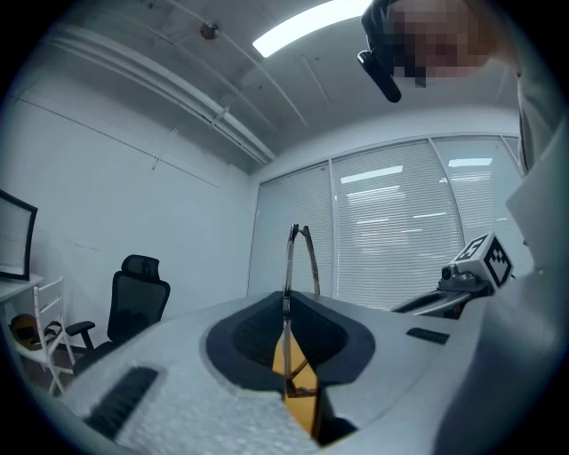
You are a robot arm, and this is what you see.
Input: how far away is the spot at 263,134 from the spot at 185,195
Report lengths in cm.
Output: Somewhere around 190.1 cm.
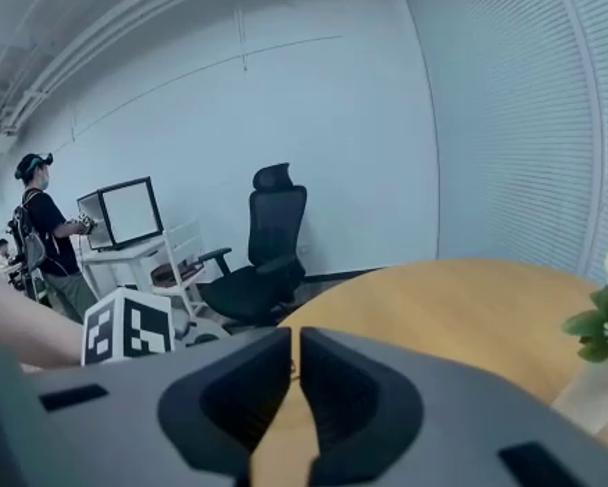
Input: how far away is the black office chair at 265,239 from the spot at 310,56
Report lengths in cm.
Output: Somewhere around 153.5 cm.
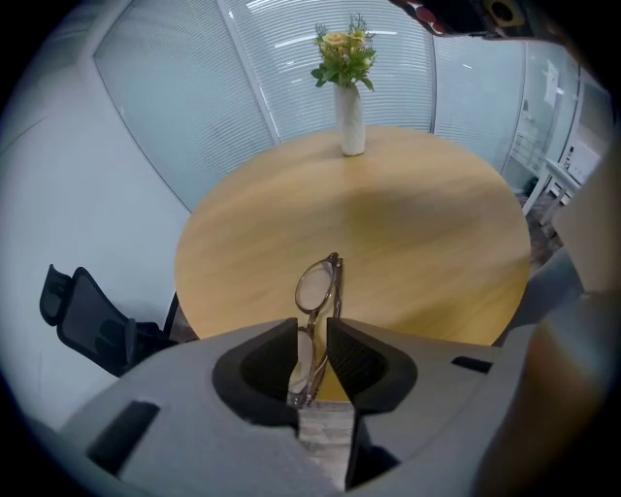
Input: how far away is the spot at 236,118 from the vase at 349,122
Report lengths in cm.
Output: Somewhere around 87.1 cm.
